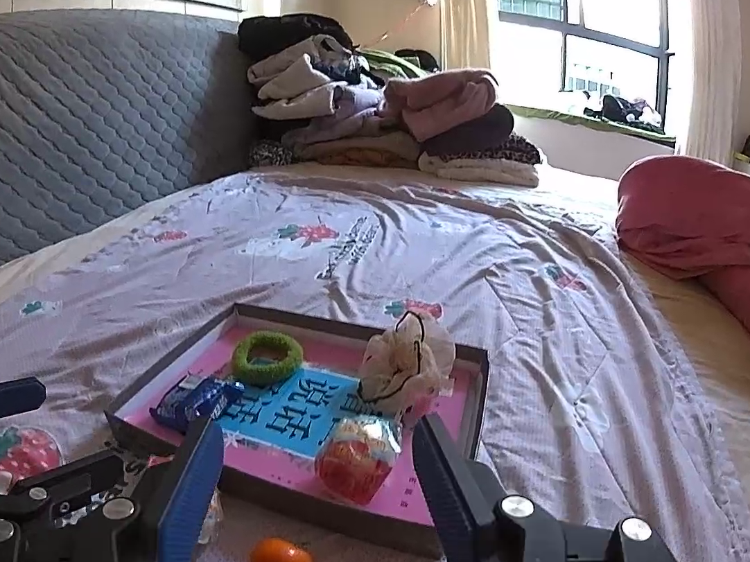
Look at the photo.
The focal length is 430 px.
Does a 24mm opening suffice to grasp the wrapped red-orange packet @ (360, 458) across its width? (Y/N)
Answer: N
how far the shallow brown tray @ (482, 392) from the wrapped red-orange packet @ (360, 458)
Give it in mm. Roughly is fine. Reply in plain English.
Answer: The distance is about 158mm.
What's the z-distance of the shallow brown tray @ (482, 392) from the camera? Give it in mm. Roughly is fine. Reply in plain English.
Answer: About 371mm from the camera.
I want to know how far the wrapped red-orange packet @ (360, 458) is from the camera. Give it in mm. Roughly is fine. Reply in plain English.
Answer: The camera is 274mm from the wrapped red-orange packet @ (360, 458).
